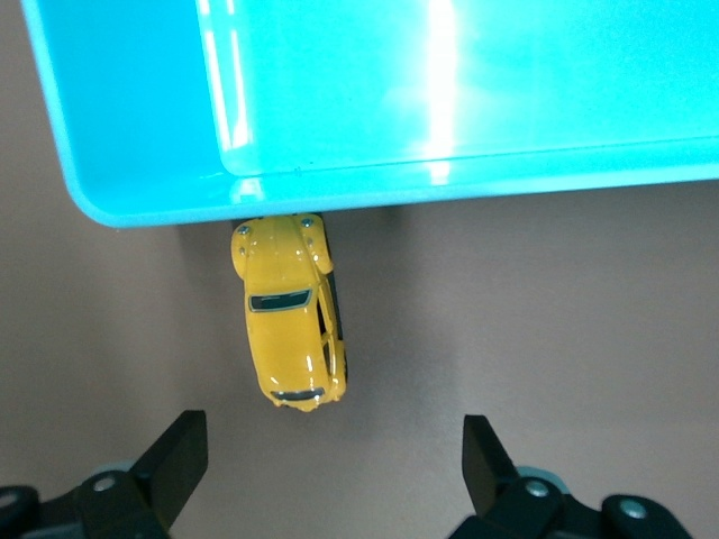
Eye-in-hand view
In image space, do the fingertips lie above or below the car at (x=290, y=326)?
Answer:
Below
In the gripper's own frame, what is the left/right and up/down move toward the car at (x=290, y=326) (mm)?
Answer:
24 millimetres to the left and 34 millimetres up
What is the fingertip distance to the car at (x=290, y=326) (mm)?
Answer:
Approx. 61 millimetres
